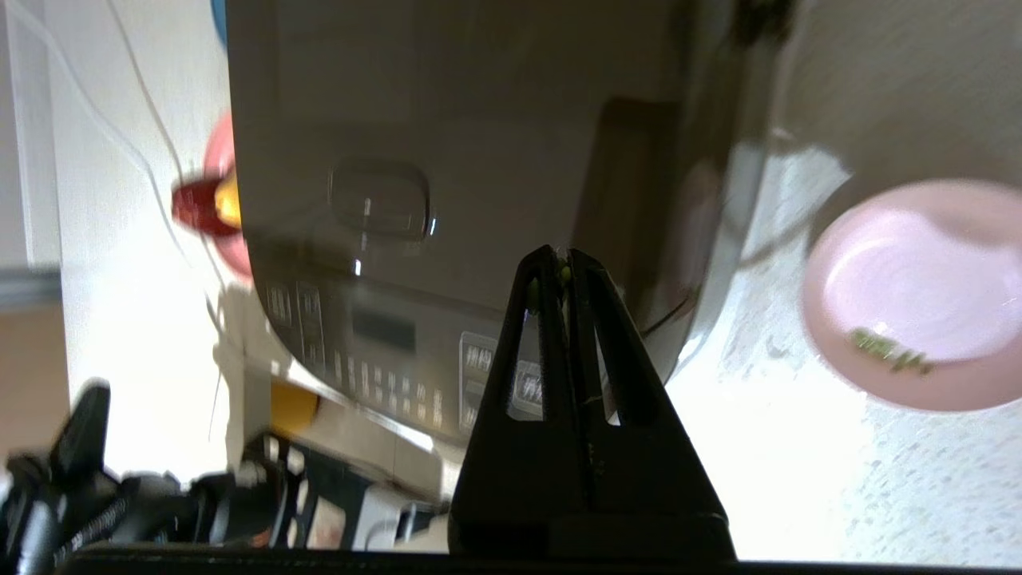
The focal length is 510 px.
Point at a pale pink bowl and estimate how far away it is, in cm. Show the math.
Pixel: (970, 208)
Edges: (911, 184), (911, 406)
Size in pixels = 406 − 184 = 222 px
Actual size ≈ 12.8 cm
Depth = focal length × actual size ÷ size in pixels = 510 × 12.8 ÷ 222 = 29.4 cm
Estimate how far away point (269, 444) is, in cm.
63.7
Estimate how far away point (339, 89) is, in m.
0.220
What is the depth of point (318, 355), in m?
0.282
